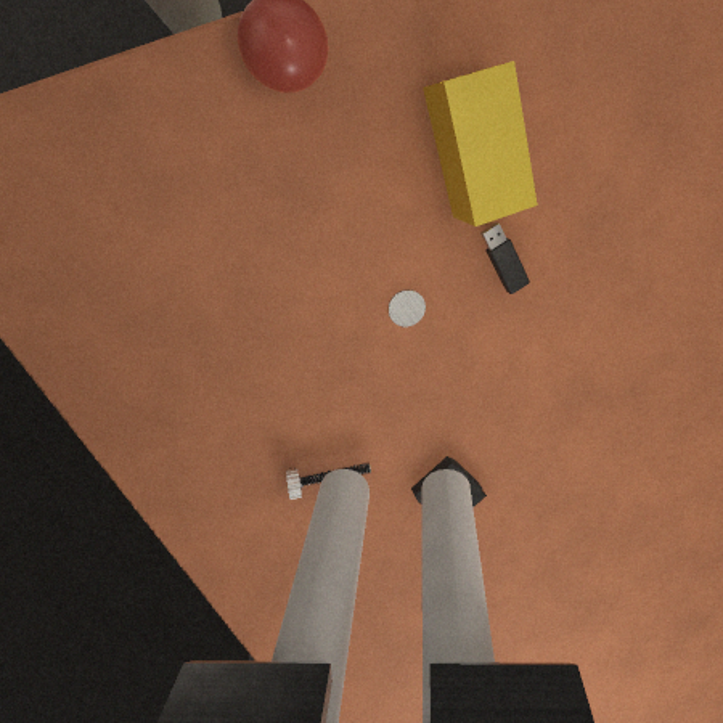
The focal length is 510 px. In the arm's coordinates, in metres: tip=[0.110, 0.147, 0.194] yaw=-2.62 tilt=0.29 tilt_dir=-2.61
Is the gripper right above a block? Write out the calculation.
Block: at (482, 143)
Going straight down, the gripper lands at: (315, 283)
Error right in the picture ~ 0.085 m
Error up in the picture ~ 0.076 m
Picture right, in the arm's axes = (cos(yaw), sin(yaw)) = (cos(-2.62), sin(-2.62)) = (-0.867, -0.498)
Picture up, in the arm's axes = (-sin(yaw), cos(yaw)) = (0.498, -0.867)
Move = error right * picture right + error up * picture up = 0.085 * (-0.867, -0.498) + 0.076 * (0.498, -0.867) = (-0.036, -0.108) m
New position = tip + move = (0.110, 0.147) + (-0.036, -0.108) = (0.074, 0.039) m
Length of the move = sqrt((-0.036)**2 + (-0.108)**2) = 0.114 m
Lined up (within 0.02 m)? 0.114 >= 0.02, so no
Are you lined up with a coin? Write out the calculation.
Coin: at (407, 307)
Going straight down, the gripper lands at: (315, 283)
Error right in the picture ~ 0.054 m
Error up in the picture ~ -0.018 m
Picture right, in the arm's axes = (cos(yaw), sin(yaw)) = (cos(-2.62), sin(-2.62)) = (-0.867, -0.498)
Picture up, in the arm's axes = (-sin(yaw), cos(yaw)) = (0.498, -0.867)
Move = error right * picture right + error up * picture up = 0.054 * (-0.867, -0.498) + (-0.018) * (0.498, -0.867) = (-0.056, -0.011) m
New position = tip + move = (0.110, 0.147) + (-0.056, -0.011) = (0.054, 0.136) m
Length of the move = sqrt((-0.056)**2 + (-0.011)**2) = 0.057 m
Lined up (within 0.02 m)? 0.057 >= 0.02, so no
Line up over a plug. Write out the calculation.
Plug: at (505, 259)
Going straight down, the gripper lands at: (315, 283)
Error right in the picture ~ 0.115 m
Error up in the picture ~ 0.009 m
Picture right, in the arm's axes = (cos(yaw), sin(yaw)) = (cos(-2.62), sin(-2.62)) = (-0.867, -0.498)
Picture up, in the arm's axes = (-sin(yaw), cos(yaw)) = (0.498, -0.867)
Move = error right * picture right + error up * picture up = 0.115 * (-0.867, -0.498) + 0.009 * (0.498, -0.867) = (-0.095, -0.065) m
New position = tip + move = (0.110, 0.147) + (-0.095, -0.065) = (0.015, 0.082) m
Length of the move = sqrt((-0.095)**2 + (-0.065)**2) = 0.115 m
Lined up before moving (within 0.02 m)? 0.115 >= 0.02, so no
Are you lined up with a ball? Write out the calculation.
Ball: at (283, 42)
Going straight down, the gripper lands at: (315, 283)
Error right in the picture ~ -0.009 m
Error up in the picture ~ 0.116 m
Picture right, in the arm's axes = (cos(yaw), sin(yaw)) = (cos(-2.62), sin(-2.62)) = (-0.867, -0.498)
Picture up, in the arm's axes = (-sin(yaw), cos(yaw)) = (0.498, -0.867)
Move = error right * picture right + error up * picture up = -0.009 * (-0.867, -0.498) + 0.116 * (0.498, -0.867) = (0.066, -0.096) m
New position = tip + move = (0.110, 0.147) + (0.066, -0.096) = (0.176, 0.051) m
Length of the move = sqrt(0.066**2 + (-0.096)**2) = 0.116 m
Lined up (within 0.02 m)? 0.116 >= 0.02, so no
